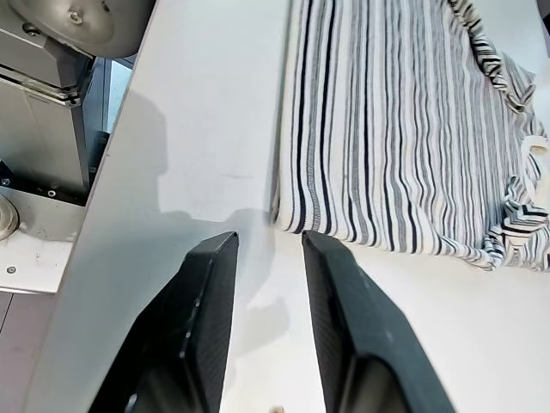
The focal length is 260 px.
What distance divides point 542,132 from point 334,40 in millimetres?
377

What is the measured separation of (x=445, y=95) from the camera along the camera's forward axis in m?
0.242

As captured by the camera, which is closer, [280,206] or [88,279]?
[88,279]

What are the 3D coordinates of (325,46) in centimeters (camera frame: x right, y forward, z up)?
(3.4, 17.1, 11.4)

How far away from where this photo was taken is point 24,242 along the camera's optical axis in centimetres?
56.8

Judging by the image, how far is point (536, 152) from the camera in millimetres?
330

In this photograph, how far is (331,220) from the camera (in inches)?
5.77

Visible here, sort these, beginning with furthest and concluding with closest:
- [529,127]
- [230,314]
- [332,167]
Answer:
[529,127] > [332,167] > [230,314]

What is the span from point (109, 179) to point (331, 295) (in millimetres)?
95

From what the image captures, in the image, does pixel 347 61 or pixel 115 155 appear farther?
pixel 347 61

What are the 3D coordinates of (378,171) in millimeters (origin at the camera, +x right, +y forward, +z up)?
(70, 175, 33)

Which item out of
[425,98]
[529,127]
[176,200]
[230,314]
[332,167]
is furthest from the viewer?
[529,127]

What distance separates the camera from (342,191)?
0.511 ft

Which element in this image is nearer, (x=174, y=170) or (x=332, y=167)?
(x=174, y=170)

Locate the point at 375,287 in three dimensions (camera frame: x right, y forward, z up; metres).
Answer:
(0.025, 0.065, -0.017)

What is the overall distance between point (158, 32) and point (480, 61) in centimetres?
34.5

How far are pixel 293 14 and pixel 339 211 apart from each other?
0.420ft

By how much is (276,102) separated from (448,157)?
0.168 meters

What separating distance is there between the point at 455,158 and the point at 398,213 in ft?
0.348

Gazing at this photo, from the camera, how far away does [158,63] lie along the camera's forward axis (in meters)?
0.122

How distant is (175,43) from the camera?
127 mm

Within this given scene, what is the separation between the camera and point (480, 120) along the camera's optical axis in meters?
0.271

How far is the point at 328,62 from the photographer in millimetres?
169
